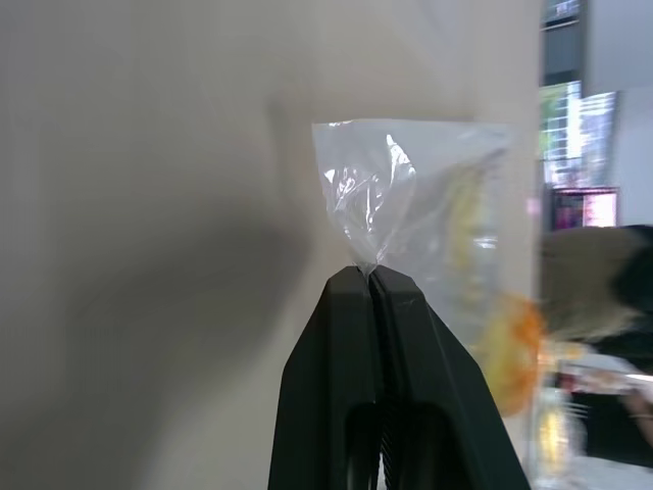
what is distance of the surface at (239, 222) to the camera 8.7 cm
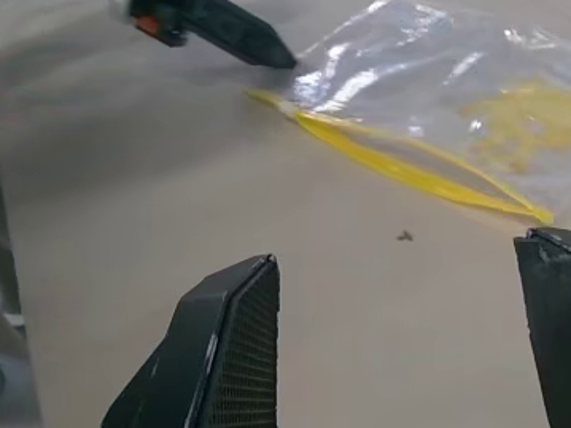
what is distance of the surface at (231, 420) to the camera 7.1 cm
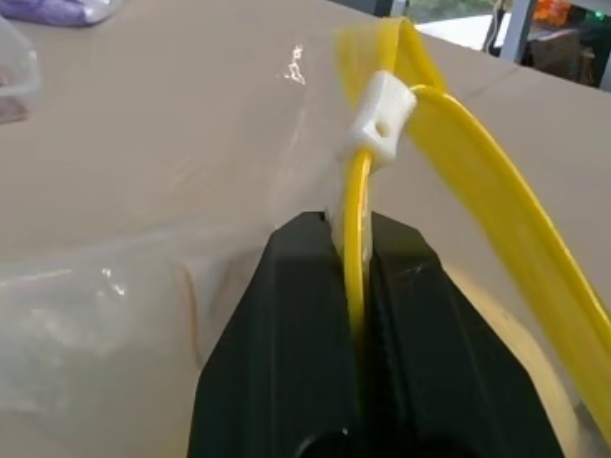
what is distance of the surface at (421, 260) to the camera 7.5 cm
